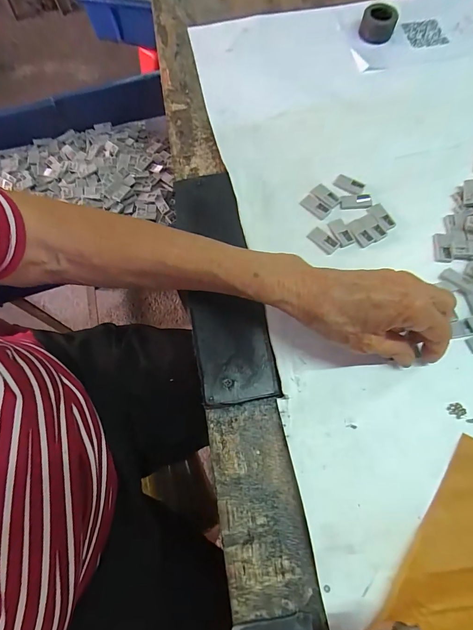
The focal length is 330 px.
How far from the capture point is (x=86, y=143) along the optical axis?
578 millimetres

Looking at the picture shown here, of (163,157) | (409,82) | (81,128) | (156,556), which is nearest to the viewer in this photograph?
(156,556)

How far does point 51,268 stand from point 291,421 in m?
0.21

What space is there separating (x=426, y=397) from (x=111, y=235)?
26.7cm

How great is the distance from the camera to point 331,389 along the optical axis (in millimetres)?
260

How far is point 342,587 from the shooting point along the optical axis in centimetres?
21.2

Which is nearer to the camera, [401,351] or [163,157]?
[401,351]

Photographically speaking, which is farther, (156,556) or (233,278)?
(156,556)

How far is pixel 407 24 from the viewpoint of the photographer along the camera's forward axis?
1.345 ft

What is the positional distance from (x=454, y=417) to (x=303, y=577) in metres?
0.16

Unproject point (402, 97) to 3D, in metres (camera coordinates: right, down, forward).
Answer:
(0.173, -0.226, 0.367)

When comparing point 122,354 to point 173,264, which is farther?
point 122,354

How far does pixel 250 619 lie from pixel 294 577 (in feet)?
0.12

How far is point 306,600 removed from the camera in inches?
8.32

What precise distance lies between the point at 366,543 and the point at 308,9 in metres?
0.57

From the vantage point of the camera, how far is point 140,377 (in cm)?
32.8

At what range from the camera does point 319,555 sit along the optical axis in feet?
0.71

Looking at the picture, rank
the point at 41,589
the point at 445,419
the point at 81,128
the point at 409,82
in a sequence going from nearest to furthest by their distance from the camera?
1. the point at 41,589
2. the point at 445,419
3. the point at 409,82
4. the point at 81,128

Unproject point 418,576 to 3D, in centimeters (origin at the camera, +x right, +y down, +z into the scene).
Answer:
(11.9, 17.2, 21.0)

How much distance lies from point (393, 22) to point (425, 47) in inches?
1.80

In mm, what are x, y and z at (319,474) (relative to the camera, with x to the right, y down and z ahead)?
(59, 114, 233)

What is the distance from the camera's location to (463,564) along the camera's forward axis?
213 mm

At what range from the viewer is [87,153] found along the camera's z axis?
0.56 metres
